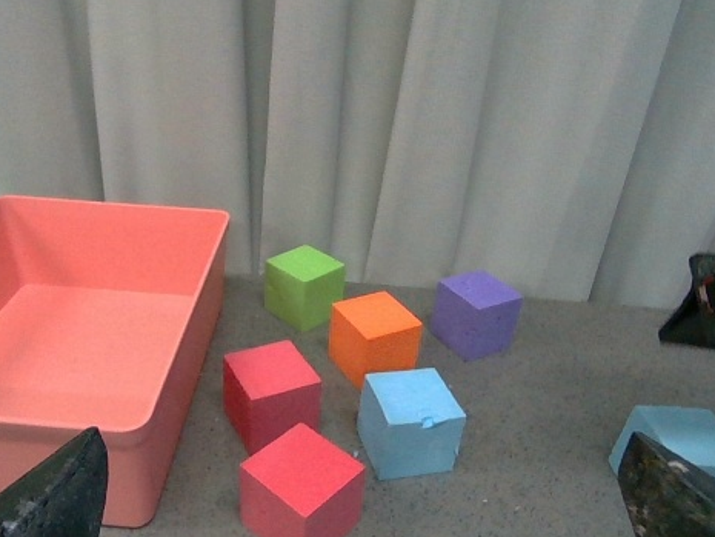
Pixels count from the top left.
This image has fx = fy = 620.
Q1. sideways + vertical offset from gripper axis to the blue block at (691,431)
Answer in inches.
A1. 10.7 inches right; 8.2 inches down

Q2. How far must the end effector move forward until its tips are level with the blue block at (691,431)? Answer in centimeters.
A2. roughly 27.0 centimeters

